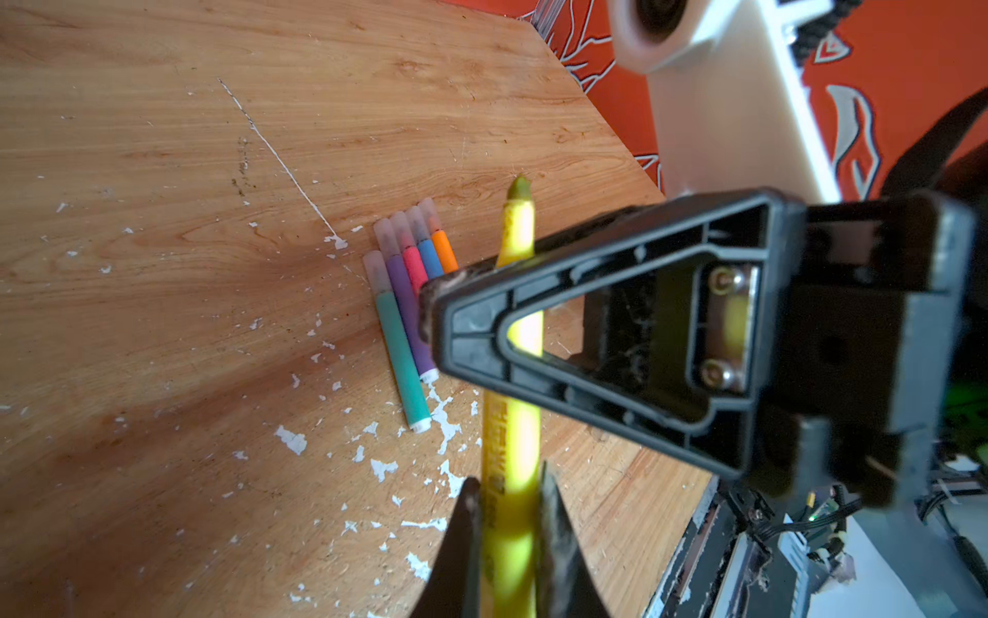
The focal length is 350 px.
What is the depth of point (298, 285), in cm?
24.8
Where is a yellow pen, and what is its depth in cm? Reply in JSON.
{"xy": [509, 464], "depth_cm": 8.1}
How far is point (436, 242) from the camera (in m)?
0.309
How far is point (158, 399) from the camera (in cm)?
18.7
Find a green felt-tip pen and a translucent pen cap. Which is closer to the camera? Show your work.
Green felt-tip pen: pixel (399, 353), depth ≈ 24.8 cm
Translucent pen cap: pixel (382, 228), depth ≈ 29.1 cm
Comparison: 24.8 < 29.1
Closer: green felt-tip pen
